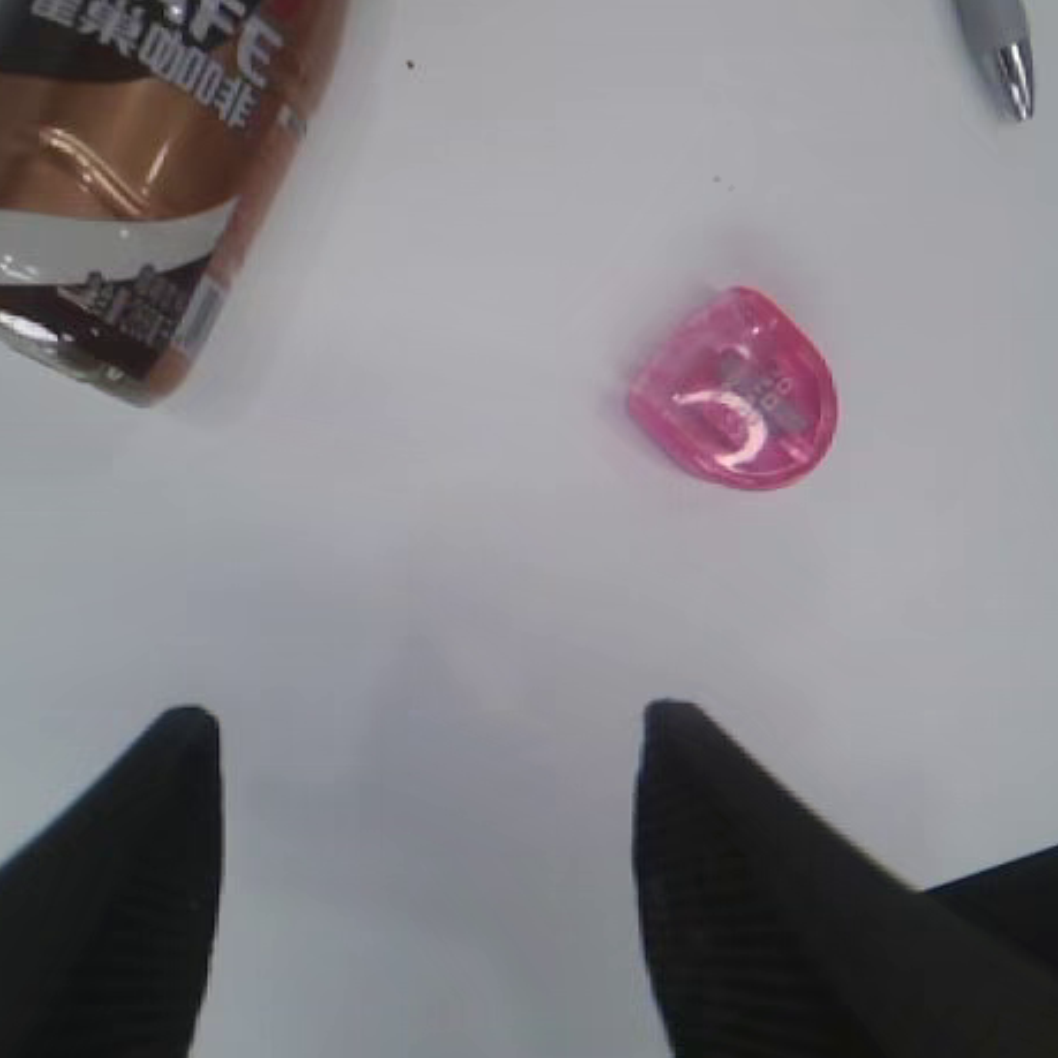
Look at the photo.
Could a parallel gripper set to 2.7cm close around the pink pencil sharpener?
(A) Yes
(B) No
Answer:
(B) No
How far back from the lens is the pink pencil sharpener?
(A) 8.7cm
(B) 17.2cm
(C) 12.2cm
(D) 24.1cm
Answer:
(D) 24.1cm
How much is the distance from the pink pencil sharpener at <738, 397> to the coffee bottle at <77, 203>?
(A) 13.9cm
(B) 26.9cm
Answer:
(A) 13.9cm
